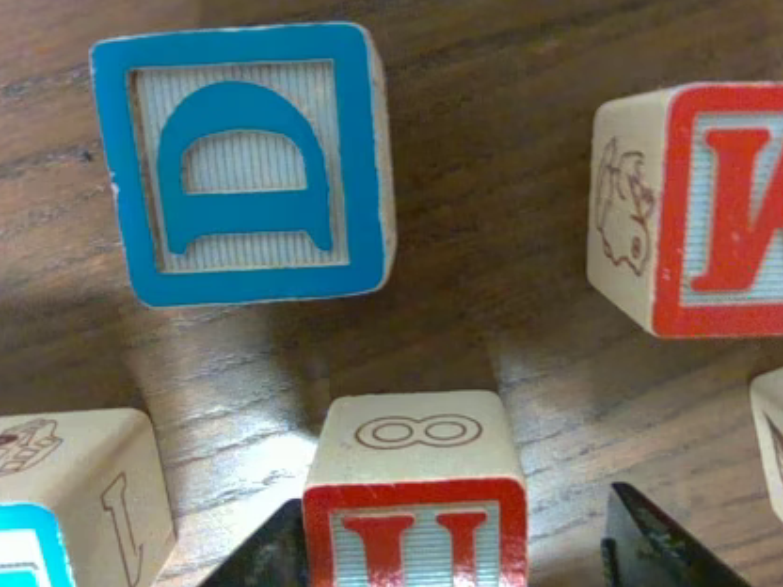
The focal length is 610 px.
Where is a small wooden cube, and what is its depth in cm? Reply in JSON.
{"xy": [415, 493], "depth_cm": 8.0}
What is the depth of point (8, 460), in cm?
9.1
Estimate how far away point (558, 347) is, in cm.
10.8
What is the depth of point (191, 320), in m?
0.104
